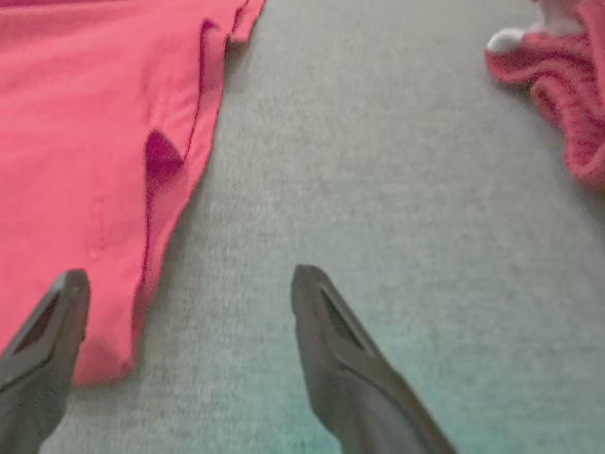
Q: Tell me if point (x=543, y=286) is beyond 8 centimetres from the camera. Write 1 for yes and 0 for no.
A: 1
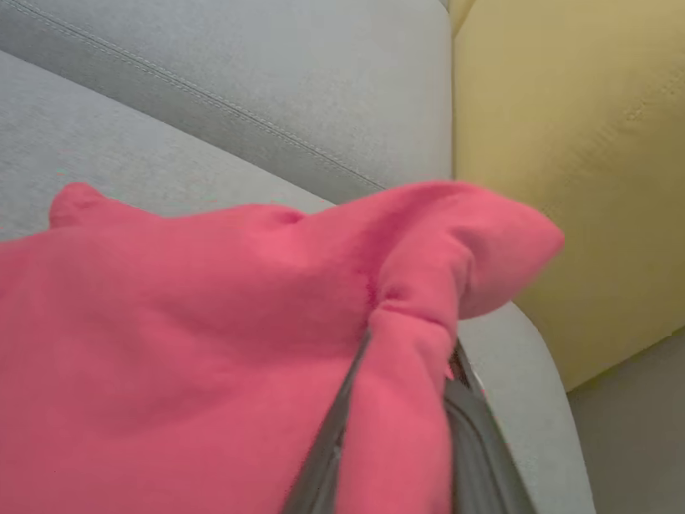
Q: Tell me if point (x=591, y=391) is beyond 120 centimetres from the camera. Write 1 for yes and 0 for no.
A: 0
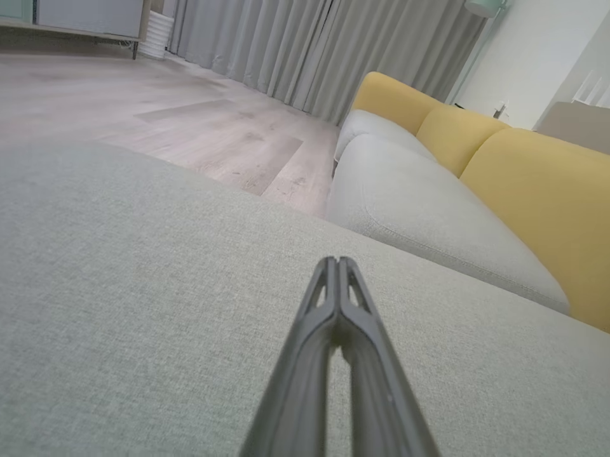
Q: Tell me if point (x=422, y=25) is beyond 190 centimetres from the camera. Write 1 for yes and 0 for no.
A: 1
